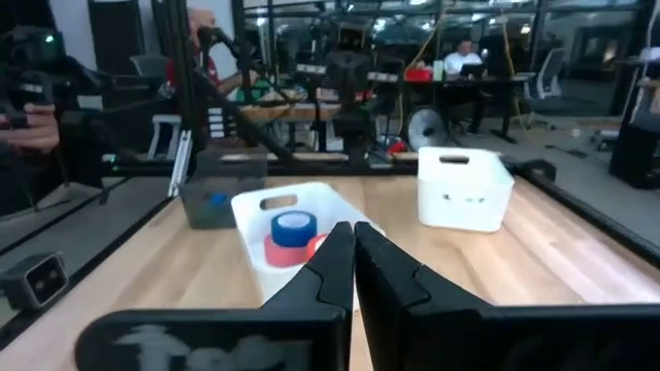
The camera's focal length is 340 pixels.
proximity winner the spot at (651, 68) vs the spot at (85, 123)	the spot at (85, 123)
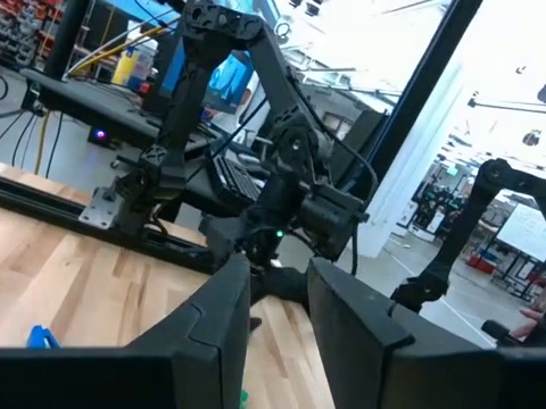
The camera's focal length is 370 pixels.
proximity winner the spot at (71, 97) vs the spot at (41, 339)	the spot at (41, 339)
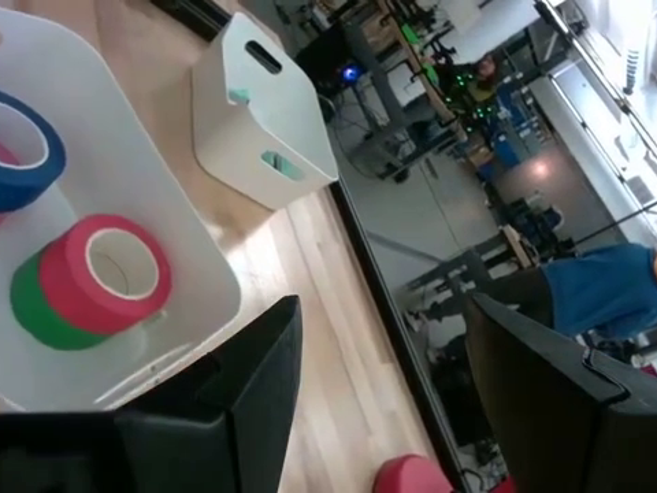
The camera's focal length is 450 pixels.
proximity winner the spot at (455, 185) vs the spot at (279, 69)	the spot at (279, 69)
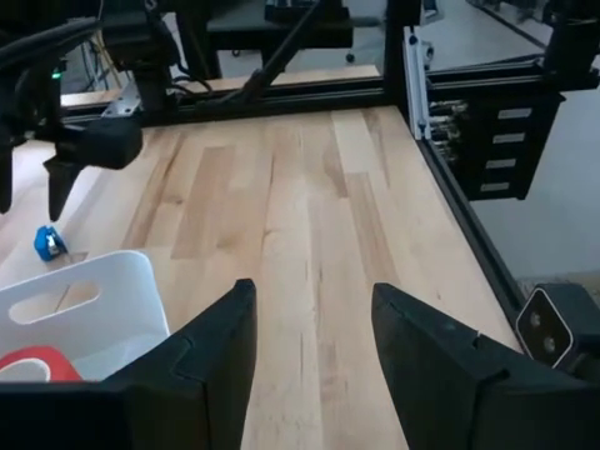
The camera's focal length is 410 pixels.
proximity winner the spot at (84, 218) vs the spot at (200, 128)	the spot at (84, 218)
